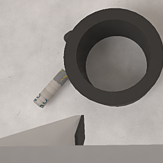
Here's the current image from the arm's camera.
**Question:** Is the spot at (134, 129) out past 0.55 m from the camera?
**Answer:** no

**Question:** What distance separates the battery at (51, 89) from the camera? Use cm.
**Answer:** It's about 24.9 cm away.

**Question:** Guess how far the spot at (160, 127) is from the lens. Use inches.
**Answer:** Somewhere near 9.0 in.

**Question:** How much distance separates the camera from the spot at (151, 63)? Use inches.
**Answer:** About 7.6 in from the camera.

